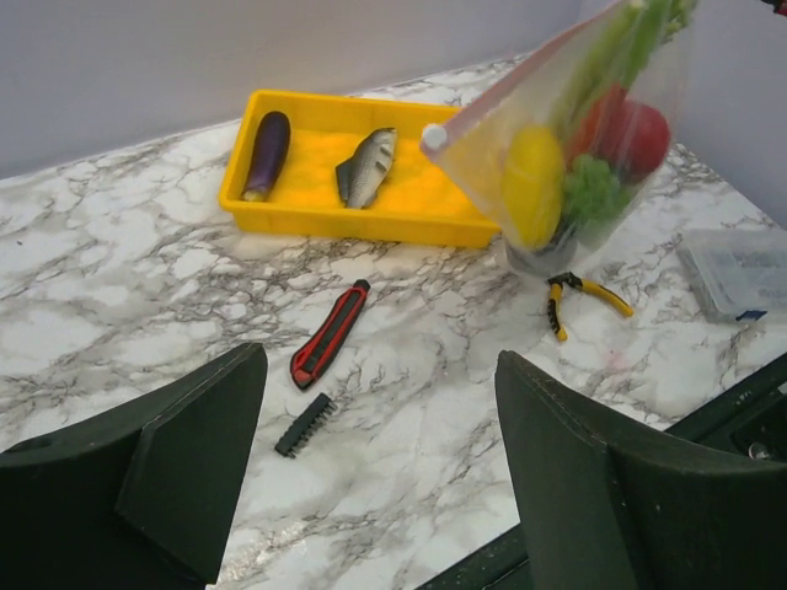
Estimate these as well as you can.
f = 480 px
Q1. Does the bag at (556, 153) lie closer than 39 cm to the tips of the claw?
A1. Yes

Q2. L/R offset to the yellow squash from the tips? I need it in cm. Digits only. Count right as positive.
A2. 11.8

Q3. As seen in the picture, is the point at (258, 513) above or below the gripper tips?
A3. Below

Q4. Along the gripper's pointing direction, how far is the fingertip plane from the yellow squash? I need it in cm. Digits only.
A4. 24.9

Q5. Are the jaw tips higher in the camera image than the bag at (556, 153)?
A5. No

